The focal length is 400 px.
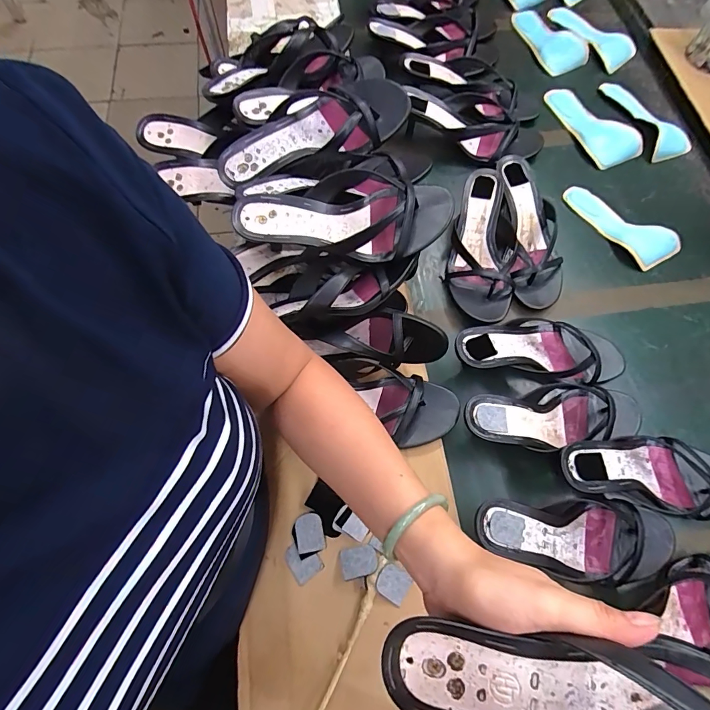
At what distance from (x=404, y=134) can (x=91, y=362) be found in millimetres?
682

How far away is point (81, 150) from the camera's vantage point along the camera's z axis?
17.4 cm

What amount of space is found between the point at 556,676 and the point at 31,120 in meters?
0.372

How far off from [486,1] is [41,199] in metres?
1.101

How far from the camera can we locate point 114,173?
0.612ft

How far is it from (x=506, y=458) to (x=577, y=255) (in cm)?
35.4

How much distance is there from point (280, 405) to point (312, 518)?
158 mm

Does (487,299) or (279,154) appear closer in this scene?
(279,154)

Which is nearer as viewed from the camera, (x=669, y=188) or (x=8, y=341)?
(x=8, y=341)

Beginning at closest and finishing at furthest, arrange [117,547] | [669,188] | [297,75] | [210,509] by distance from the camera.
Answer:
[117,547], [210,509], [297,75], [669,188]

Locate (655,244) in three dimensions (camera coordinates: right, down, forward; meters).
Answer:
(0.470, -0.173, 0.619)

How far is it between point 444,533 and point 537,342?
14.83 inches

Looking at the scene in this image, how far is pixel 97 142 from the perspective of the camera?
0.606 feet

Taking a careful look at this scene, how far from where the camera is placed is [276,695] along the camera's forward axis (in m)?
0.399

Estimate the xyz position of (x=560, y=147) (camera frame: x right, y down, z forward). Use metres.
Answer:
(0.374, -0.377, 0.719)

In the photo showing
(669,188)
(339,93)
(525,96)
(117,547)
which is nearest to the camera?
(117,547)

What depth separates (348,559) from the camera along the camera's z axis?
42.3cm

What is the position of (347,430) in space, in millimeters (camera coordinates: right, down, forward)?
(-6, 60, 317)

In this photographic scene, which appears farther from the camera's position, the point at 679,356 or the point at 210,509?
the point at 679,356

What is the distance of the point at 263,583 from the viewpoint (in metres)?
0.422

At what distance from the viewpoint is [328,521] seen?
43.7cm

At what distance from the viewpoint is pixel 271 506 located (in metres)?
0.455

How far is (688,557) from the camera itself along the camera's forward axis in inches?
17.88
